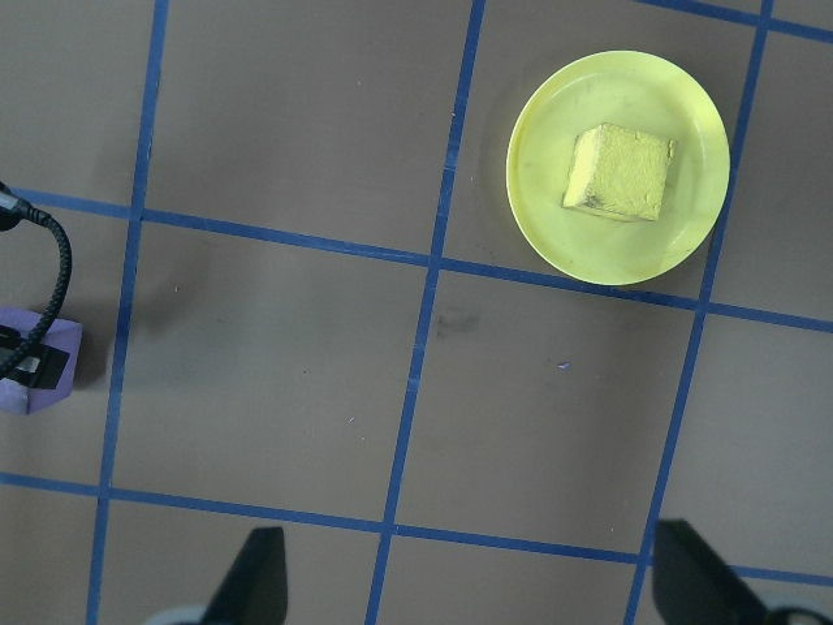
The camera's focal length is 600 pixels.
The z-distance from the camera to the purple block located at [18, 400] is 43 centimeters.
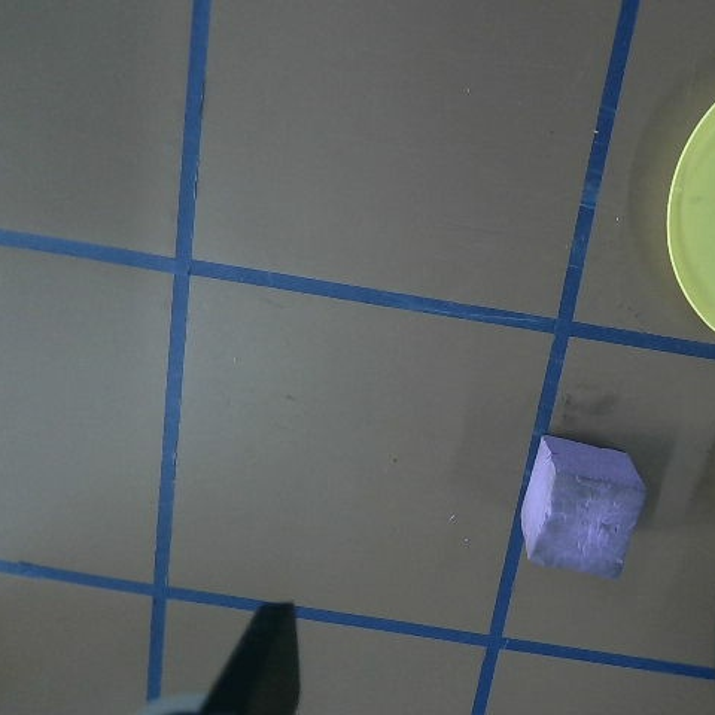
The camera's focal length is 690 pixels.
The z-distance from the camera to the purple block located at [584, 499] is 41 centimeters.
